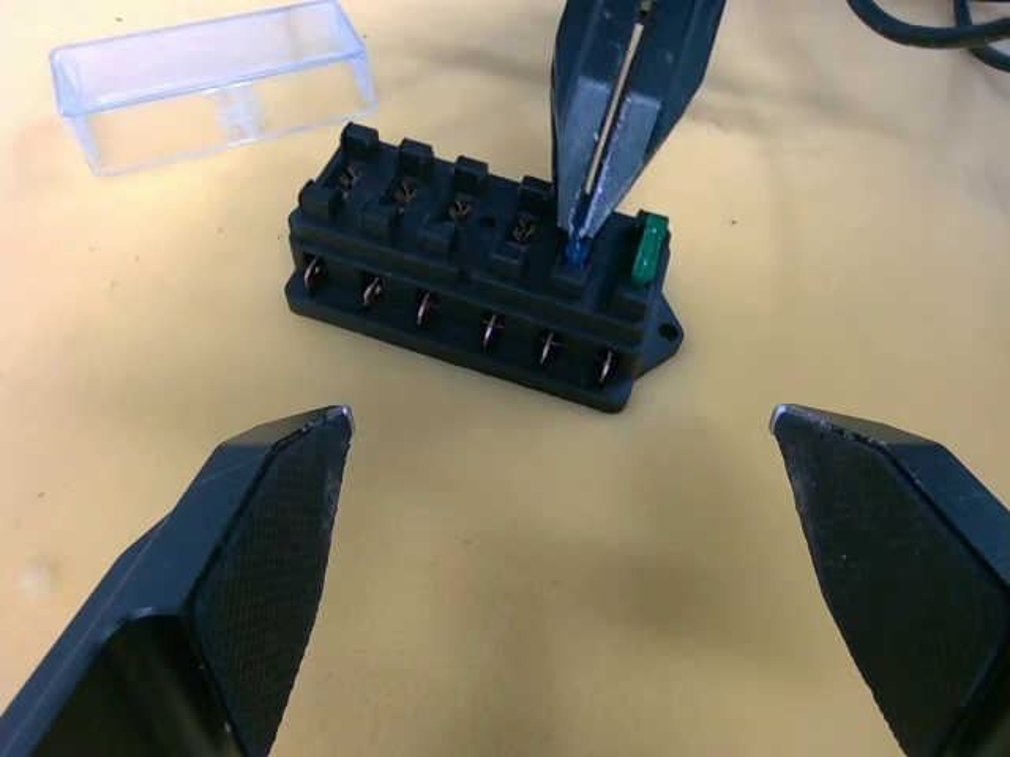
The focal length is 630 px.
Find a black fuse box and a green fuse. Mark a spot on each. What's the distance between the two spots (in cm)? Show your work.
Black fuse box: pixel (430, 256), depth ≈ 14.2 cm
Green fuse: pixel (647, 259), depth ≈ 13.4 cm
Gap in the image plane ≈ 4.8 cm
Depth gap = 14.2 - 13.4 = 0.8 cm
Distance = √(gap in the image plane² + depth gap²) = √(4.8² + 0.8²) = 4.9 cm
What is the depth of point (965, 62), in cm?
23.4
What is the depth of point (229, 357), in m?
0.155
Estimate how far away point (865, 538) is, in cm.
7.8
